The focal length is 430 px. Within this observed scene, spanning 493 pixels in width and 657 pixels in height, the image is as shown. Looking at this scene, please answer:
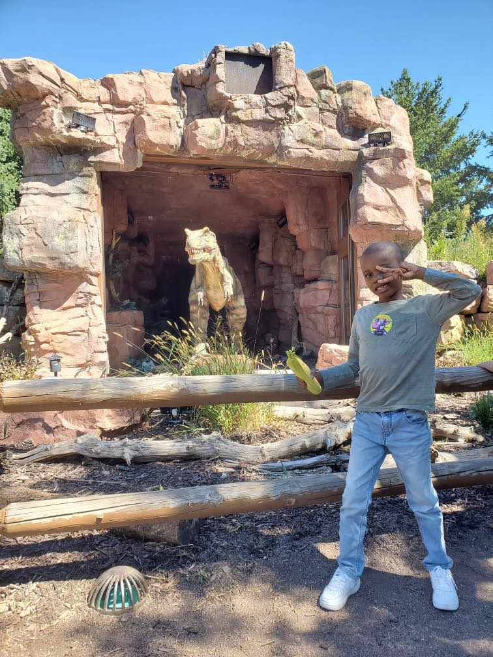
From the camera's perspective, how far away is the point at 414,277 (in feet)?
6.14

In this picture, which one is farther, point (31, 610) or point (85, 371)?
point (85, 371)

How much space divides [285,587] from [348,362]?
1.17m

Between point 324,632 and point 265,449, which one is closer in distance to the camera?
point 324,632

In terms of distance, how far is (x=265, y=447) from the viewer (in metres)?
3.71

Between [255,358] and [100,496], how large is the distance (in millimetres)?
2768

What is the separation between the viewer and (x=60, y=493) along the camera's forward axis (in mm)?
3035

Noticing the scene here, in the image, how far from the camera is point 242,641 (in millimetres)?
1821

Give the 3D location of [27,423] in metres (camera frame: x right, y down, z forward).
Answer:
(-2.47, 1.07, 4.91)

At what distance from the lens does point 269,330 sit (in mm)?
11031

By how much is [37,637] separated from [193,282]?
204 inches

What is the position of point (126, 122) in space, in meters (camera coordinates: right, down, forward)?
(-1.55, -2.67, 5.64)

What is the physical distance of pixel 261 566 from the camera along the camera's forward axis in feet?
7.65

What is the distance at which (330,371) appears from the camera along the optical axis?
7.13 ft

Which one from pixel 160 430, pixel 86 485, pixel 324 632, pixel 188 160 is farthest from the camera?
pixel 188 160

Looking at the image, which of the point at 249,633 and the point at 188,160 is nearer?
the point at 249,633

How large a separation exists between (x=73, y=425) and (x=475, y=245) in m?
8.07

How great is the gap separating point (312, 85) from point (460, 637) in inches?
250

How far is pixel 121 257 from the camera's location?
9.32m

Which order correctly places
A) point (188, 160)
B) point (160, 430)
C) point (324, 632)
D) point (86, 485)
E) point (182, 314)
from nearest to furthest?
point (324, 632)
point (86, 485)
point (160, 430)
point (188, 160)
point (182, 314)

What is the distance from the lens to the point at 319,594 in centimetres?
210

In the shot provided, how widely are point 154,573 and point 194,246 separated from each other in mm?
4463

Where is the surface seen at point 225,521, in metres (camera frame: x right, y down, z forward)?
(-0.13, 1.23, 2.78)
